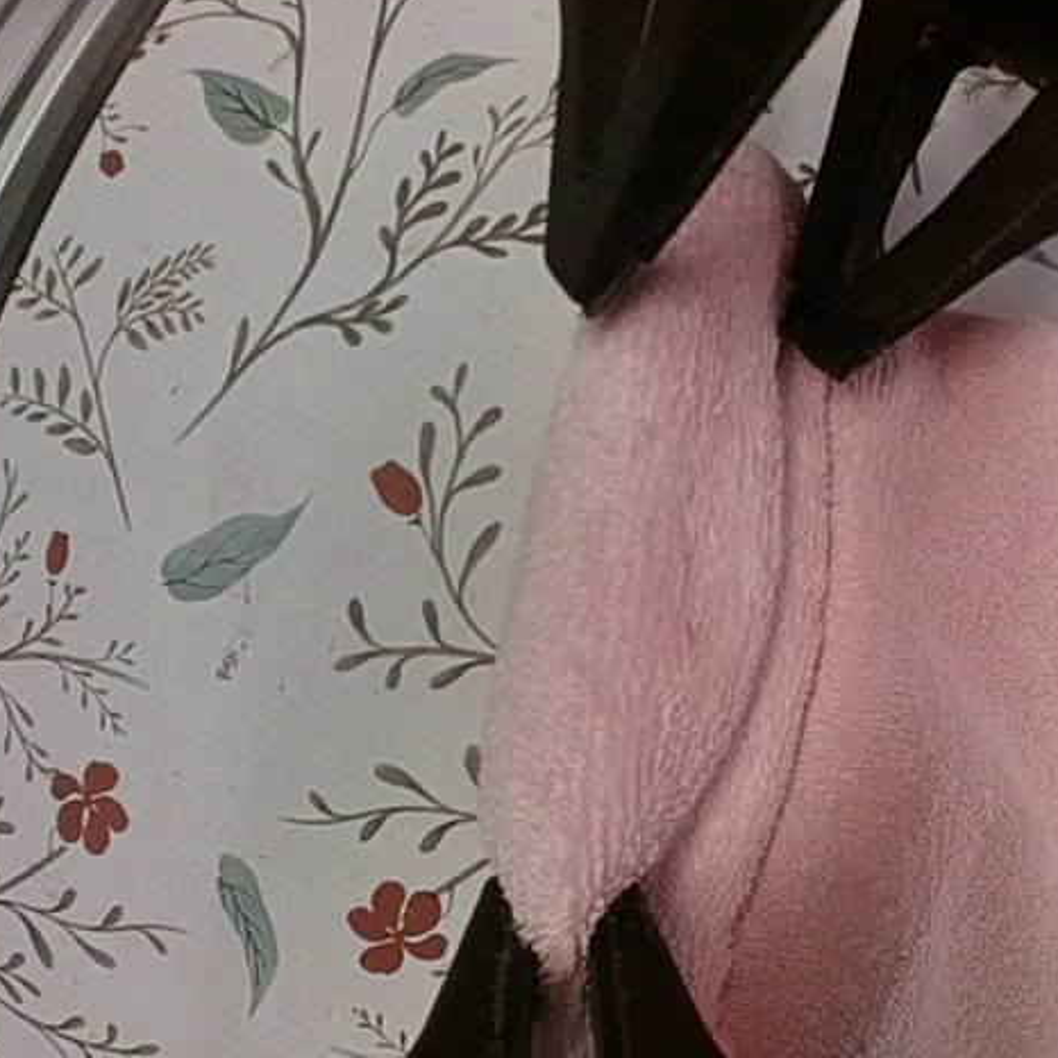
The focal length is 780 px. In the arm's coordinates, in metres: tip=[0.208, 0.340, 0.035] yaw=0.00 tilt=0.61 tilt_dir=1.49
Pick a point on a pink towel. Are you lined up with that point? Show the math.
Pink towel: at (884, 655)
Going straight down, the gripper lands at: (563, 905)
Error right in the picture ≈ 0.057 m
Error up in the picture ≈ 0.031 m
Picture right, in the arm's axes = (cos(yaw), sin(yaw)) = (cos(0.00), sin(0.00)) = (1.000, 0.000)
Picture up, in the arm's axes = (-sin(yaw), cos(yaw)) = (0.000, 1.000)
Move = error right × picture right + error up × picture up = 0.057 × (1.000, 0.000) + 0.031 × (0.000, 1.000) = (0.057, 0.031) m
Goal = tip + move = (0.208, 0.340) + (0.057, 0.031) = (0.265, 0.371) m
Length of the move = √(0.057² + 0.031²) = 0.065 m
Lined up (within 0.02 m)? 0.065 ≥ 0.02, so no
